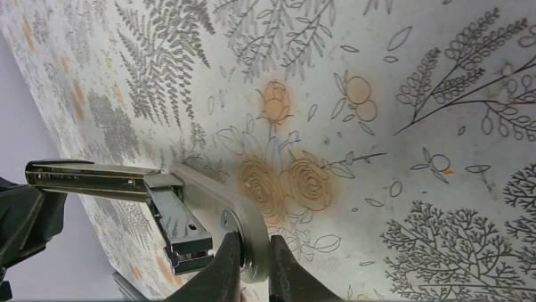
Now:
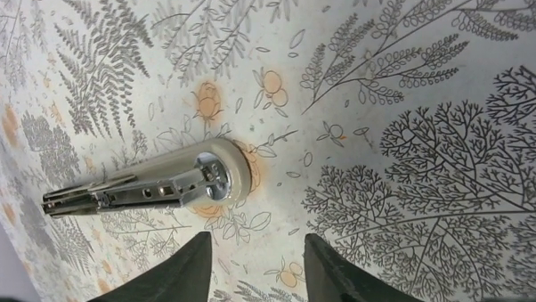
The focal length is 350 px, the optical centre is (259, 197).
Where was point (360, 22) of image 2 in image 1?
[502, 22]
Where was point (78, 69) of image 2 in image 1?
[138, 52]
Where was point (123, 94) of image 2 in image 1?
[182, 83]
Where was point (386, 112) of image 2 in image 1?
[523, 151]
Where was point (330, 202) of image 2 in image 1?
[419, 243]
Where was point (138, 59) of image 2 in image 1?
[198, 46]
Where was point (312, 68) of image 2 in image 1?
[417, 79]
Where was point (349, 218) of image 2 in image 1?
[443, 267]
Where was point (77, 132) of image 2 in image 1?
[136, 115]
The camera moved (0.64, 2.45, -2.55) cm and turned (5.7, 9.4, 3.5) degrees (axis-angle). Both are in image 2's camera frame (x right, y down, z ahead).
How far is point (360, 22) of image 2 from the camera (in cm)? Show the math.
Match in image 1: (502, 22)
Lens distortion: small
Corrected for the turn = (502, 22) rotated by (-5.7, -9.4, -3.5) degrees = (409, 66)
Disparity in x = 409 - 360 = 49 px
Pixels from centre = 409 - 259 = 150 px
Depth = (focal length * move right - pixels from centre * move ahead) / disparity = (350 * 0.64 - 150 * (-2.55)) / 49 = (224 - (-382.5)) / 49 = 606.5 / 49 = 12.4 cm
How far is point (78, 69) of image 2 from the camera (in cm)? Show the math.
Match in image 1: (138, 52)
Lens distortion: small
Corrected for the turn = (138, 52) rotated by (-5.7, -9.4, -3.5) degrees = (67, 92)
Disparity in y = 92 - 69 = 23 px
Pixels from centre = 92 - 197 = -105 px
Depth = (focal length * move down - pixels from centre * move ahead) / disparity = (350 * 2.45 - (-105) * (-2.55)) / 23 = (857.5 - 267.75) / 23 = 589.75 / 23 = 25.6 cm
